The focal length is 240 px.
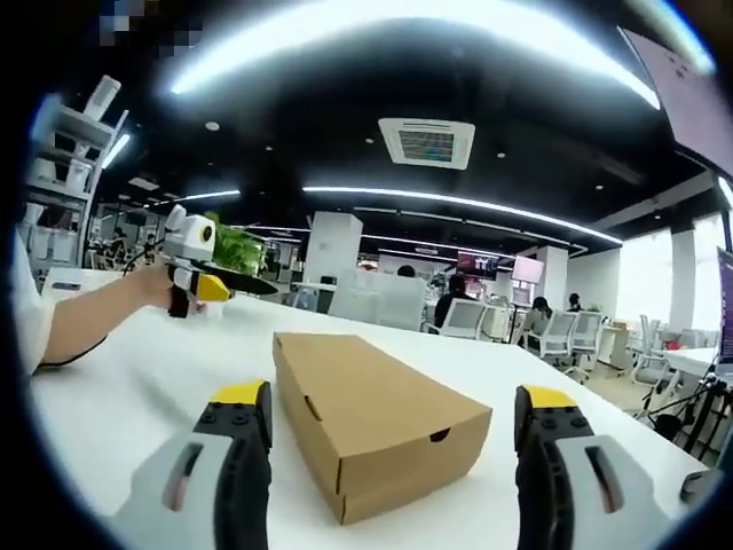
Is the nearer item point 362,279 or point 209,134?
point 362,279

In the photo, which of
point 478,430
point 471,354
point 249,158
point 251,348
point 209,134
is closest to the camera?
point 478,430

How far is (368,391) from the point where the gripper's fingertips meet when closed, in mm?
107

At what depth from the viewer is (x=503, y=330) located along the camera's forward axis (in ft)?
15.137

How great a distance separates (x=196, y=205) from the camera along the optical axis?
4355mm

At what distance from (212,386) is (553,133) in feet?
9.931

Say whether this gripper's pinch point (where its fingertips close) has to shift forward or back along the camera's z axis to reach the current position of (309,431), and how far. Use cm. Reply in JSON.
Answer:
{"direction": "forward", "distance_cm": 3.9}

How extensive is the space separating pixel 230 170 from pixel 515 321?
5612 mm

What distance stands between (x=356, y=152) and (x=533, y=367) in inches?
122.60

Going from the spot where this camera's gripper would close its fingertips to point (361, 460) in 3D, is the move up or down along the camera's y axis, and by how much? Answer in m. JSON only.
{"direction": "down", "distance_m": 0.057}

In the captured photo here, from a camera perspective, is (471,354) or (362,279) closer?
(471,354)

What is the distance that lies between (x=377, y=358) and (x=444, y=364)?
361 millimetres

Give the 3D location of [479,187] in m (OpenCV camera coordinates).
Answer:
(1.439, -1.408, 3.306)

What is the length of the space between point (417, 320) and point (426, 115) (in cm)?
209.0

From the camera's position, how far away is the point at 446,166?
2.715 metres

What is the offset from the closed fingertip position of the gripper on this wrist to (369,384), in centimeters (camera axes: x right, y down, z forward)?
(-2.8, 5.4, 10.5)

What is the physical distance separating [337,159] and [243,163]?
1.674 metres

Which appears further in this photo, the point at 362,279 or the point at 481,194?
the point at 481,194

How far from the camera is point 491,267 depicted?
326.9cm

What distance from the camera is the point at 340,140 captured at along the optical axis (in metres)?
2.631

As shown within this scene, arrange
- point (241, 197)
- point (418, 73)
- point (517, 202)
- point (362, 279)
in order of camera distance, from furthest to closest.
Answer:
point (241, 197)
point (517, 202)
point (418, 73)
point (362, 279)

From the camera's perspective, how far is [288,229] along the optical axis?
16.121 feet

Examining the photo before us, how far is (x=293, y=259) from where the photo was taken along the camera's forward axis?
4.919 metres

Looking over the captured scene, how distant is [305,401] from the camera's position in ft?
0.583

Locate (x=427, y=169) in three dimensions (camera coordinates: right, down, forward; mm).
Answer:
(592, -1540, 3084)

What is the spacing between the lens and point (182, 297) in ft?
0.797

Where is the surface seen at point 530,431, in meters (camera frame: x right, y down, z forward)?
(0.054, 0.056, 0.064)
